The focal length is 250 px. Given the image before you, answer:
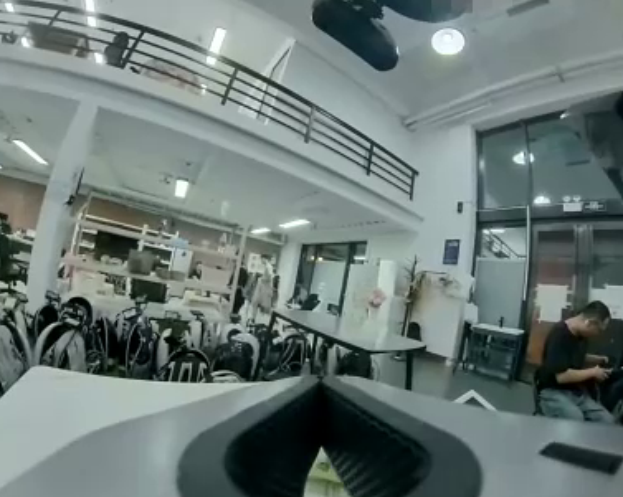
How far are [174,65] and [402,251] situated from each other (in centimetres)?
473.1

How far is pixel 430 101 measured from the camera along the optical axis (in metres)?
4.583

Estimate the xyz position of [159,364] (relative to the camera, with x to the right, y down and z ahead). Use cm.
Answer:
(-114.3, 85.8, 160.6)

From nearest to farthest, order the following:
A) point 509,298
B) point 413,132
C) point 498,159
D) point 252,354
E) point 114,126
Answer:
point 252,354, point 114,126, point 509,298, point 498,159, point 413,132

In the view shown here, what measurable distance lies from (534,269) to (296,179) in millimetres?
3772

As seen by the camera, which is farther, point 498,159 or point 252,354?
point 498,159

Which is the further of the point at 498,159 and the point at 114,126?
the point at 498,159

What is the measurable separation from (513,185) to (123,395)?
5.107 metres

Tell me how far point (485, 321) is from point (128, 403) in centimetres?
448.2

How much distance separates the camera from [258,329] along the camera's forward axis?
2652mm

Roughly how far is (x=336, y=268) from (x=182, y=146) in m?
4.434

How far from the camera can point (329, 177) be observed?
345.1 centimetres

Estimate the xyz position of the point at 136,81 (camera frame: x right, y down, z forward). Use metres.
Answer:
(-1.837, -1.765, 2.053)

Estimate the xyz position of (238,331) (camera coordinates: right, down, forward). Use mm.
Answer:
(-762, 861, 2482)

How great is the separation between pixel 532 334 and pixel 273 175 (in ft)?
14.480

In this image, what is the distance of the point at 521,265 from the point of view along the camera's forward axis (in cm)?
316.3

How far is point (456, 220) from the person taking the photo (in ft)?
12.942

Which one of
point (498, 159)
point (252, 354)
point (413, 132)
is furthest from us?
point (413, 132)

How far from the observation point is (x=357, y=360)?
2286mm

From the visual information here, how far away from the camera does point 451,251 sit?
154.09 inches

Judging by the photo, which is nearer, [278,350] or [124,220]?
[278,350]

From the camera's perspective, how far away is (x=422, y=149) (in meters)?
4.811

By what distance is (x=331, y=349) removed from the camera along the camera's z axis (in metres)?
2.428
